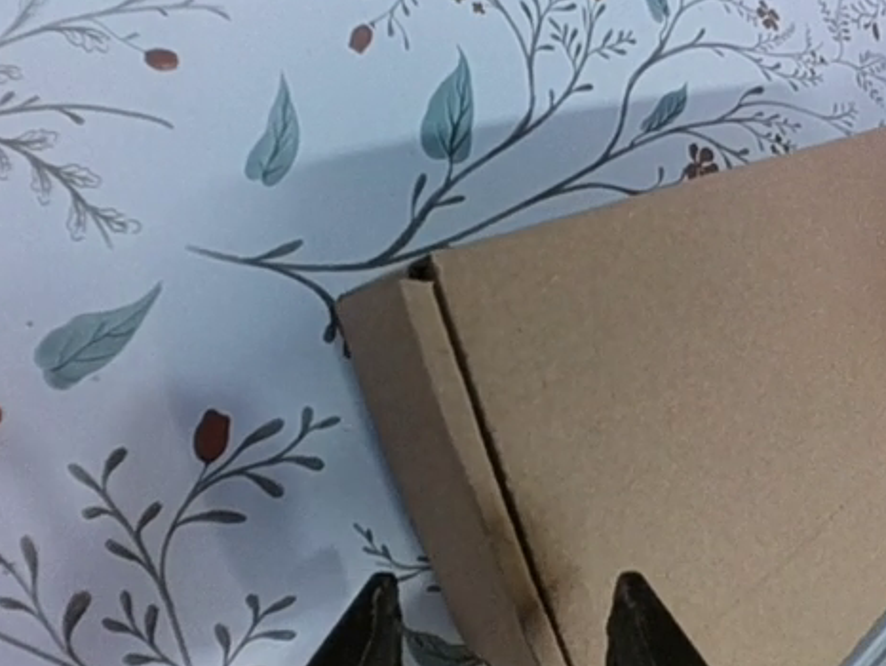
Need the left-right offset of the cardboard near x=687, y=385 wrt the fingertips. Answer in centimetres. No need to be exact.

3 cm to the right.

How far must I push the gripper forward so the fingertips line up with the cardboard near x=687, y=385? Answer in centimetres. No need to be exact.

About 3 cm.

